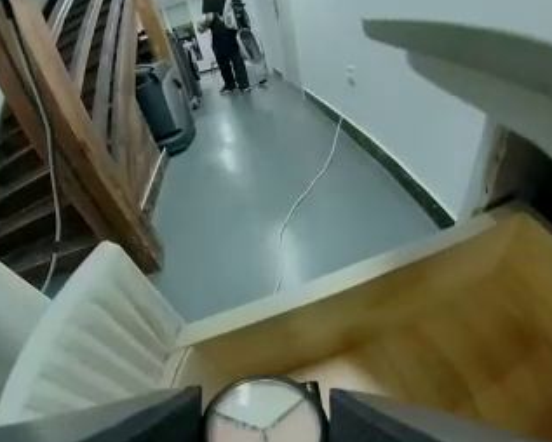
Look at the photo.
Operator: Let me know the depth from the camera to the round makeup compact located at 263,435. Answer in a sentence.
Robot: That's 2.8in.
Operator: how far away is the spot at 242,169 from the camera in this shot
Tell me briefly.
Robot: Roughly 64.9in from the viewpoint.
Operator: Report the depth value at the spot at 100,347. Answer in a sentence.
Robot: That's 3.6in.
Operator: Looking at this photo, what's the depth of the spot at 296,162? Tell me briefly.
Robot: 63.1in or so.
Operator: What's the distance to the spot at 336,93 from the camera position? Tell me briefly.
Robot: About 73.4in.
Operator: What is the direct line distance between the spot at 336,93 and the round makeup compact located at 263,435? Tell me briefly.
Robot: Approximately 83.0in.
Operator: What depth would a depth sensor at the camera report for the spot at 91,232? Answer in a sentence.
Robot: The depth is 44.3in.
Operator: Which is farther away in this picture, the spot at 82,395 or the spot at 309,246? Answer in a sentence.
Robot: I'd go with the spot at 309,246.
